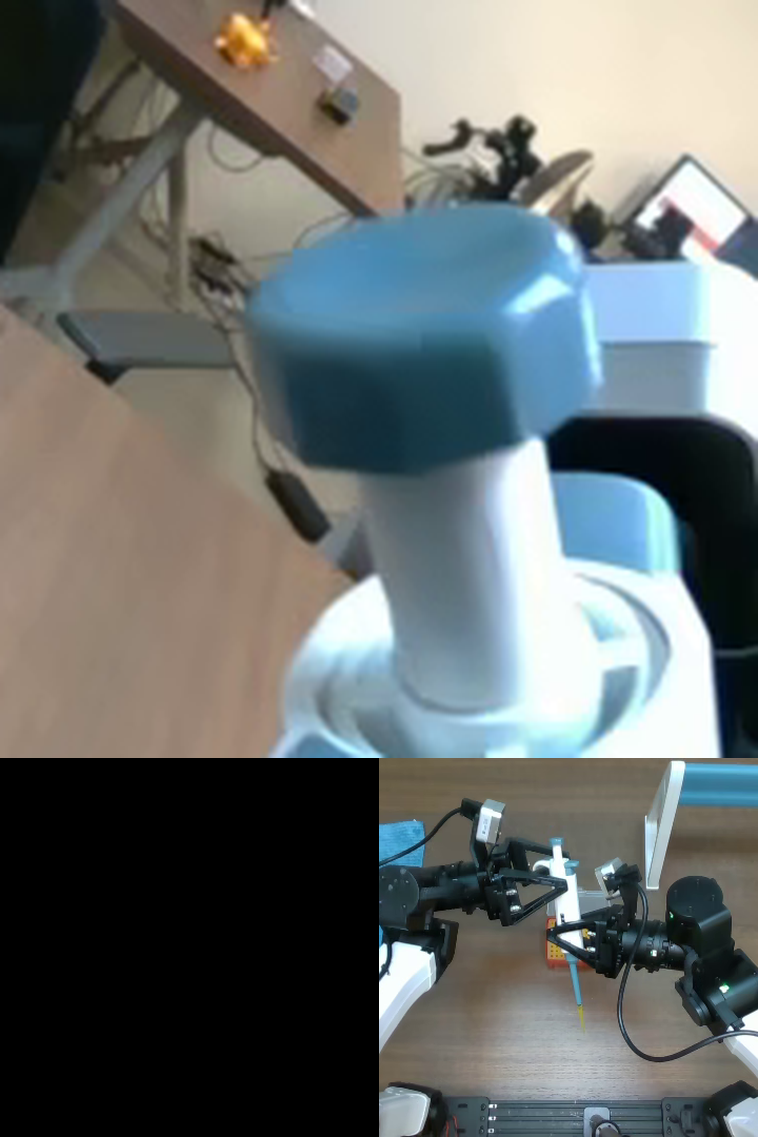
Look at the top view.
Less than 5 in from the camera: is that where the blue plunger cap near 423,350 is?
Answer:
yes
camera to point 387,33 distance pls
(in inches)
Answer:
approximately 133.5 in
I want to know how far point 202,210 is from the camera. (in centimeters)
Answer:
approximately 288.1 cm
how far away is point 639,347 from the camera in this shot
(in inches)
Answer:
approximately 5.4 in
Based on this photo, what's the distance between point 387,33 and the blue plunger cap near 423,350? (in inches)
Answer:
approximately 135.8 in
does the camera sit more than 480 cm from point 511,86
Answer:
no
